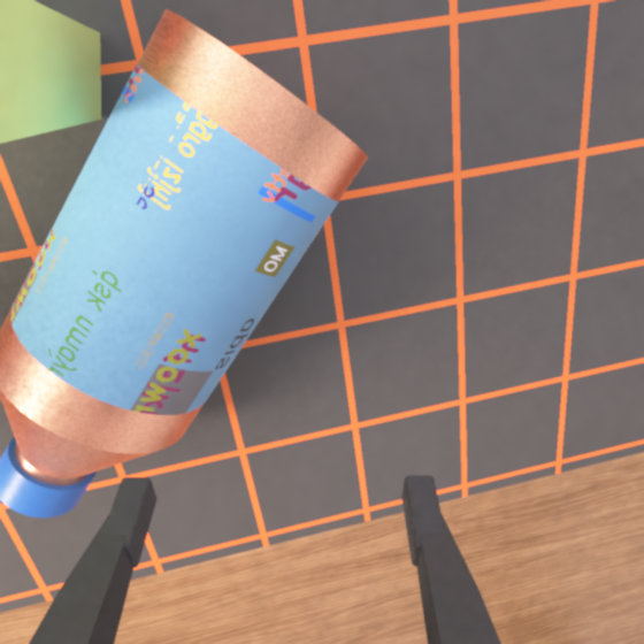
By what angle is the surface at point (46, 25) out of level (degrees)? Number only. 90
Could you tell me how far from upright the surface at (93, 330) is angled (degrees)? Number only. 73
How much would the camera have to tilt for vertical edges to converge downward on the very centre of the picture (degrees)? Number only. 26
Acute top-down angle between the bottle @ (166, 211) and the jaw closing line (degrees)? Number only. 55
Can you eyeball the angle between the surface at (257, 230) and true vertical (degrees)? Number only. 69
